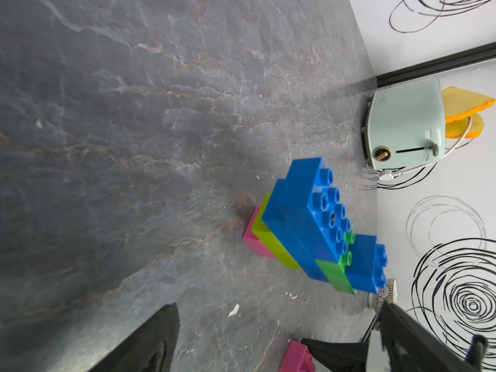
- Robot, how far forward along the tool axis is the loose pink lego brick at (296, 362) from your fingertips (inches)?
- 2.4 in
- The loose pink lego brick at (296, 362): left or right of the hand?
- right
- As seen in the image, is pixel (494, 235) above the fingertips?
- yes
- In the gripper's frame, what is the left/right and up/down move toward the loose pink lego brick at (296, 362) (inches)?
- 0.8 in right, then 6.3 in down
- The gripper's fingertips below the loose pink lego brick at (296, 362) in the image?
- no
